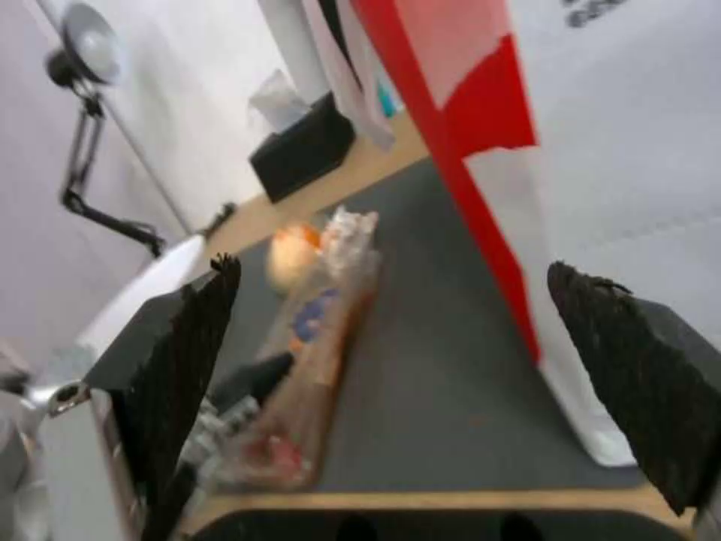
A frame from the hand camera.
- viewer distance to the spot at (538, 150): 139 millimetres
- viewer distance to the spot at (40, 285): 1069 millimetres
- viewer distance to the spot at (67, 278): 1138 millimetres
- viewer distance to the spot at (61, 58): 743 millimetres
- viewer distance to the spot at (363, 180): 644 millimetres
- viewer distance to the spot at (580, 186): 137 millimetres
